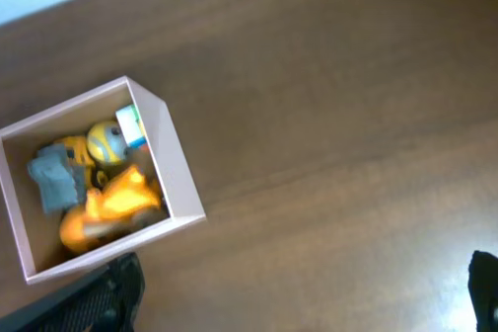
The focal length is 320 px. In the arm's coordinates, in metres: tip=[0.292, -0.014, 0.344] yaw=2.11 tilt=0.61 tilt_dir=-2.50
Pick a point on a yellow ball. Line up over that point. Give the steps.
Yellow ball: pixel (106, 145)
Where the gripper would land: (317, 222)
Offset right in the image: about -0.282 m
Offset up in the image: about 0.101 m
Image right, in the arm's axes = (cos(yaw), sin(yaw)) = (cos(2.11), sin(2.11)) = (-0.513, 0.858)
Image up, in the arm's axes = (-sin(yaw), cos(yaw)) = (-0.858, -0.513)
Move = offset right * image right + offset up * image up = -0.282 * (-0.513, 0.858) + 0.101 * (-0.858, -0.513) = (0.058, -0.294) m
New position = tip + move = (0.292, -0.014) + (0.058, -0.294) = (0.350, -0.308) m
Distance to move = sqrt(0.058^2 + (-0.294)^2) = 0.300 m
Already lined up (within 0.02 m)? 0.300 >= 0.02, so no
